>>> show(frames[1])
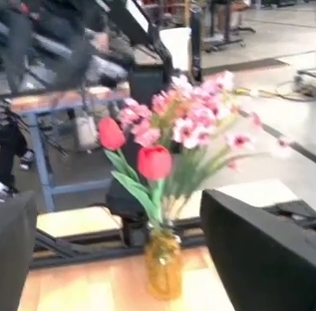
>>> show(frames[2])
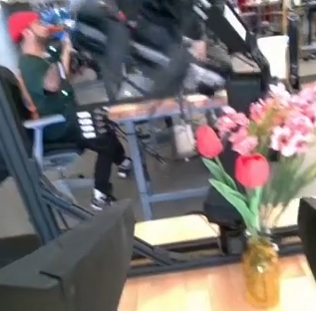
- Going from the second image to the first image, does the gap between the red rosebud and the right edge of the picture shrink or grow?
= grow
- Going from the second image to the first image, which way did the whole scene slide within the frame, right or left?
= left
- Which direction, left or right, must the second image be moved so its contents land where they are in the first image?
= left
